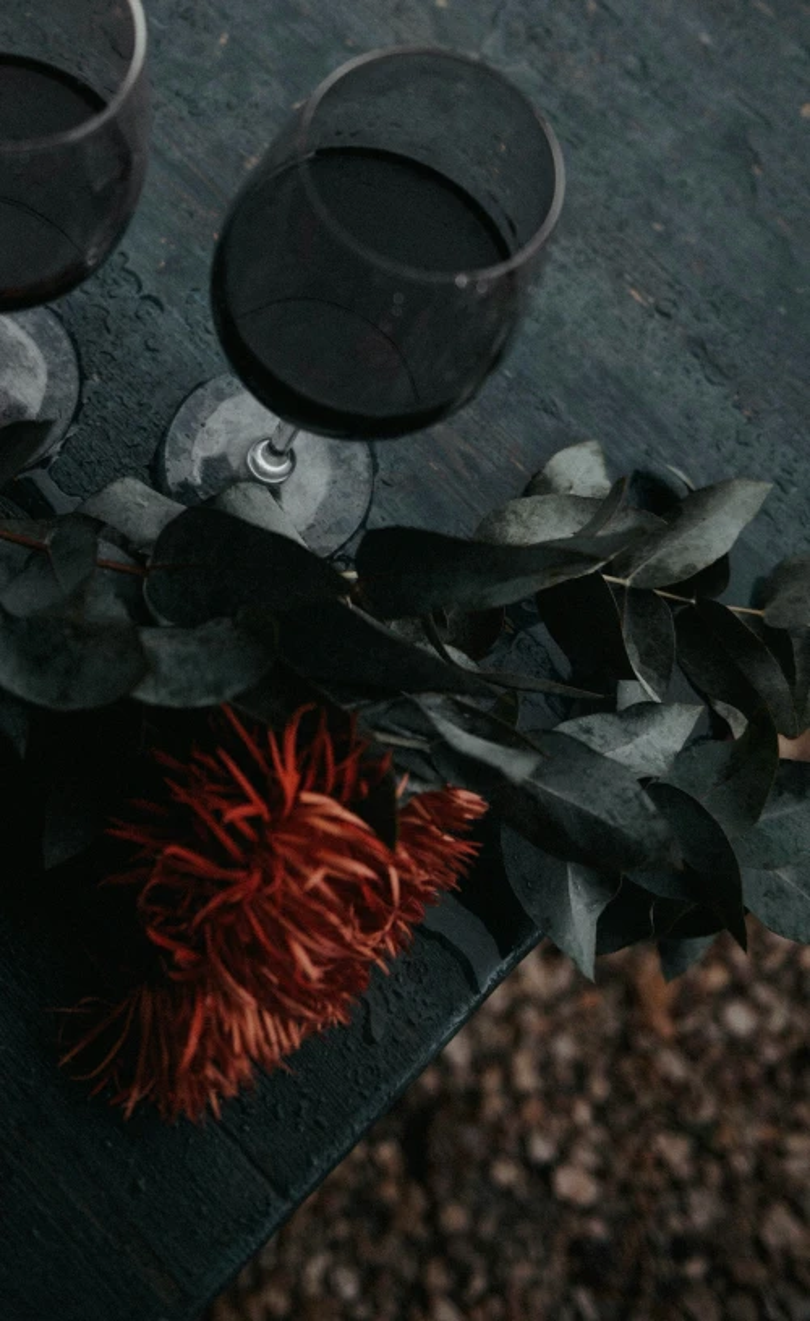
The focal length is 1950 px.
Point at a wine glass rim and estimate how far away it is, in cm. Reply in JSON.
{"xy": [425, 271], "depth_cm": 55.0}
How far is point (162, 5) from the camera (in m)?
0.761
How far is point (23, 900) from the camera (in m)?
0.660
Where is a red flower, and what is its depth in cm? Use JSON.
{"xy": [263, 908], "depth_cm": 54.2}
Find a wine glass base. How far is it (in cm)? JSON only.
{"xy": [229, 447], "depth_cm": 71.6}
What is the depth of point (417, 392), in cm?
58.7
